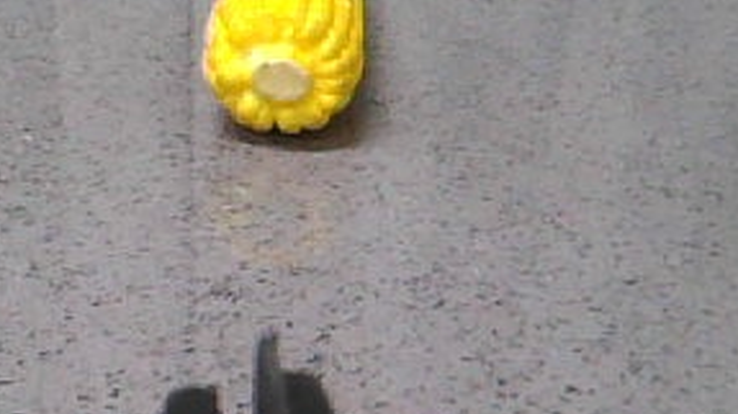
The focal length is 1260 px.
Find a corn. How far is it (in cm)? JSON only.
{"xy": [286, 21], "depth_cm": 38.5}
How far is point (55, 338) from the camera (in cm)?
29.7
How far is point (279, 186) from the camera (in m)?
0.37
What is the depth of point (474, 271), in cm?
32.8
